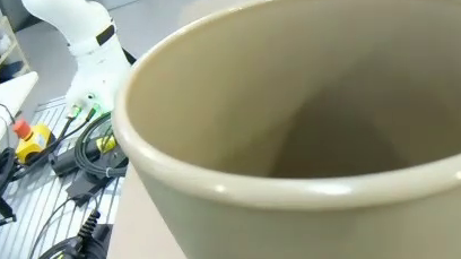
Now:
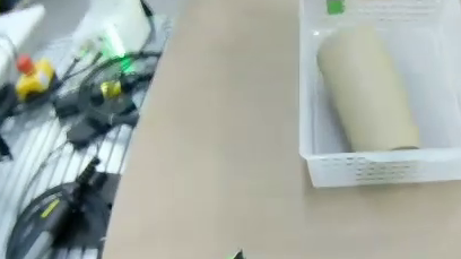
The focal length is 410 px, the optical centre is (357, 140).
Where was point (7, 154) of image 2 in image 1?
[11, 216]
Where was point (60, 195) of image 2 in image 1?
[64, 250]
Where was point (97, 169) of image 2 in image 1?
[98, 221]
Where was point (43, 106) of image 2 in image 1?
[44, 168]
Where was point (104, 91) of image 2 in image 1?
[99, 146]
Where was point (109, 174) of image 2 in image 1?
[109, 226]
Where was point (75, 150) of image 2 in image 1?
[76, 206]
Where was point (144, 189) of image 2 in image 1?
[134, 233]
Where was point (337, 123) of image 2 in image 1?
hidden
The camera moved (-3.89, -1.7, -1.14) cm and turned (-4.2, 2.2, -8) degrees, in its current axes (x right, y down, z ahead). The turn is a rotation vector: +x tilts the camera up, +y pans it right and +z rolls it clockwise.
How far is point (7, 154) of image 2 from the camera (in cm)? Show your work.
Same point in image 1: (11, 216)
Lens distortion: too large to triangulate
Estimated depth: about 50.6 cm
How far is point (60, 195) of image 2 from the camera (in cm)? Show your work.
Same point in image 1: (64, 250)
Lens distortion: too large to triangulate
Estimated depth: about 53.2 cm
